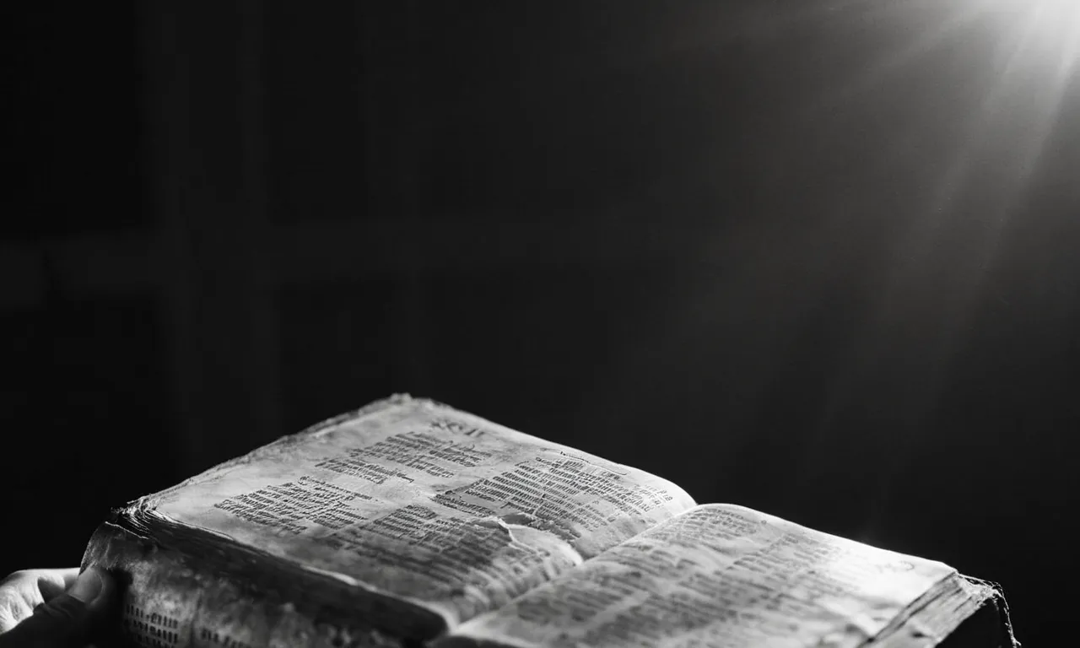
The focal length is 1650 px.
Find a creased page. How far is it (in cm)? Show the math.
Location: (423, 505)
Opposite edges: (143, 501), (691, 505)
Size in pixels = √((691 − 143)² + (505 − 501)²) = 548 px
Actual size ≈ 23.5 cm
Depth = focal length × actual size ÷ size in pixels = 1650 × 23.5 ÷ 548 = 70.8 cm
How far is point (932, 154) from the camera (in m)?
0.913
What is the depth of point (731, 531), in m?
0.683
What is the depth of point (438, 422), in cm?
80.5
